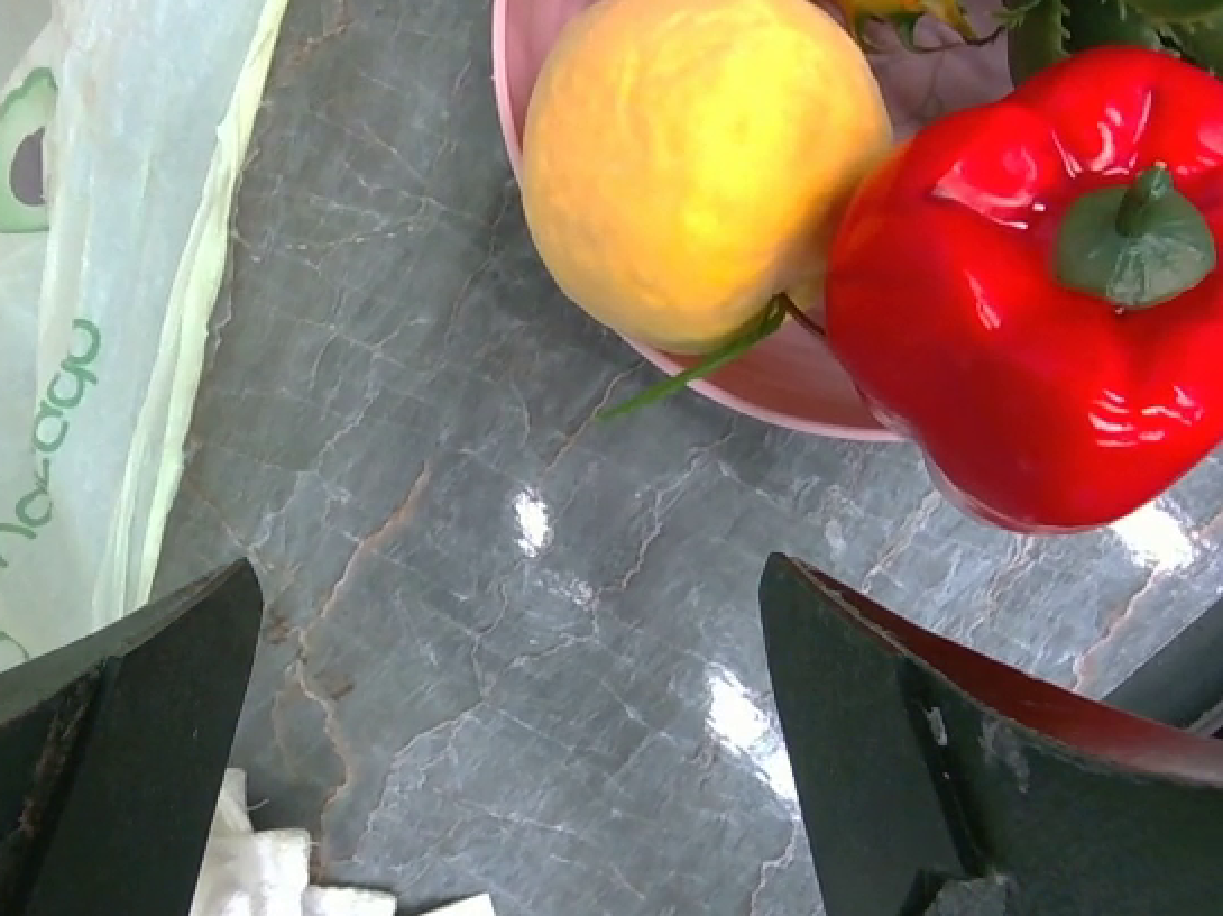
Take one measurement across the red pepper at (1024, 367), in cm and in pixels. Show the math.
Actual span ~ 7.5 cm
Edges: (1024, 84), (1024, 530)
Span in pixels = 530 - 84 = 446 px
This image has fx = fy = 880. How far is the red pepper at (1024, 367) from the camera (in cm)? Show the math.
Depth = focal length * actual span / span in pixels = 880 * 7.5 / 446 = 14.8 cm
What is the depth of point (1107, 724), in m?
0.079
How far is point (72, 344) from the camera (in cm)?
18.5
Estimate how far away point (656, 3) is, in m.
0.169
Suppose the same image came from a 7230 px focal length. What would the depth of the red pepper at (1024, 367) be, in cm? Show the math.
Depth = focal length * actual span / span in pixels = 7230 * 7.5 / 446 = 121.6 cm
